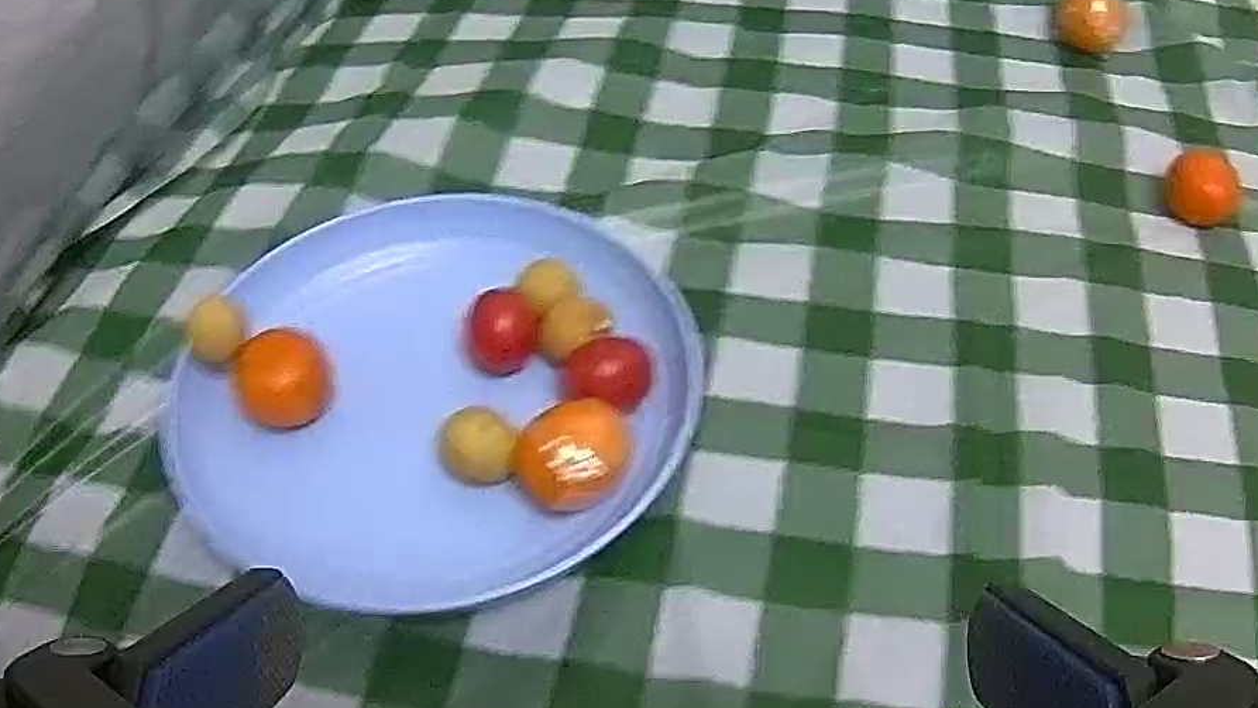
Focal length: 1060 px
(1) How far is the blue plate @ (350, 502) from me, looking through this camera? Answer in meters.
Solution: around 0.364 m
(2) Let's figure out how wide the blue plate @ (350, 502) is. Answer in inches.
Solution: around 7.8 in
